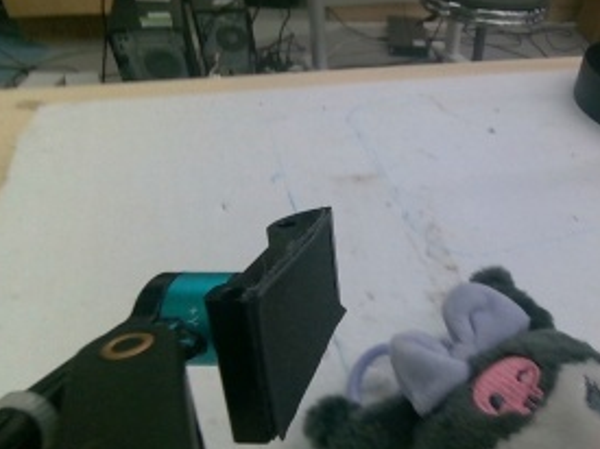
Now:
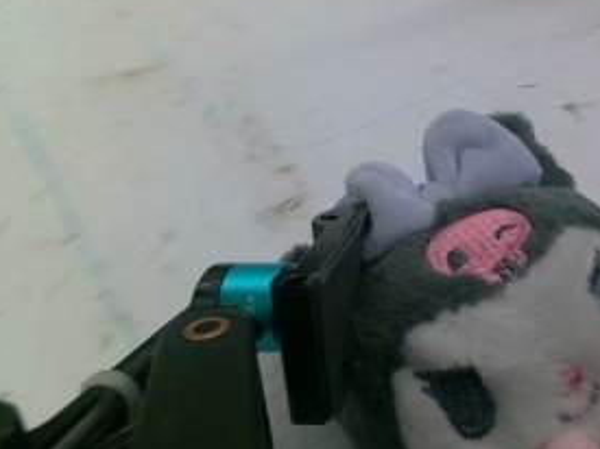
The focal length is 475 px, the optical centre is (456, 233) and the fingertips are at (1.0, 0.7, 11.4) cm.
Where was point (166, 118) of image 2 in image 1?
[378, 214]
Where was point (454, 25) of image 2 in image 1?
[588, 184]
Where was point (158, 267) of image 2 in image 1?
[361, 314]
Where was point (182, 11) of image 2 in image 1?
[396, 139]
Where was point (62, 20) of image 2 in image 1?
[322, 133]
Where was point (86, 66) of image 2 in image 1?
[333, 167]
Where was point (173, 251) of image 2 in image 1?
[372, 307]
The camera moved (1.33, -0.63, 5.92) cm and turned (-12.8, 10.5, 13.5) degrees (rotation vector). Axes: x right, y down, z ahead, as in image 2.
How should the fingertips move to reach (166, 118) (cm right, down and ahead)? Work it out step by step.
Match in image 1: (378, 214)
Lens distortion: small
Corrected for the turn = (378, 214) rotated by (12.8, -10.5, -13.5) degrees = (266, 133)
Parallax in x = 266 − 166 = 100 px
Pixels from centre = 266 − 456 = -190 px
Depth = (focal length × move right − pixels from centre × move ahead) / parallax = (475 × 1.33 − (-190) × 5.92) / 100 = (631.75 − (-1124.8)) / 100 = 1756.55 / 100 = 17.6 cm
Right of the camera = (x − centre x) × depth / focal length = (166 − 456) × 17.6 / 475 = -10.7 cm
Down from the camera = (y − centre y) × depth / focal length = (118 − 233) × 17.6 / 475 = -4.3 cm
Offset = (right, down, depth) − fingertips = (-10.7, -4.3, 17.6) − (1.0, 0.7, 11.4) = (-11.7, -5.0, 6.2) cm
If I closed now, would that point be between the fingertips? no
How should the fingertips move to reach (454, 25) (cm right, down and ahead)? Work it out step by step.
Match in image 1: (588, 184)
Lens distortion: small, but the point shifts too little to triangulate reliably
Depth by eye ≈ 23.0 cm
Right of the camera = (x − centre x) × depth / focal length = (454 − 456) × 23.0 / 475 = -0.1 cm
Down from the camera = (y − centre y) × depth / focal length = (25 − 233) × 23.0 / 475 = -10.1 cm
Offset = (right, down, depth) − fingertips = (-0.1, -10.1, 23.0) − (1.0, 0.7, 11.4) = (-1.1, -10.8, 11.6) cm
If I closed now, would that point be between the fingertips? no
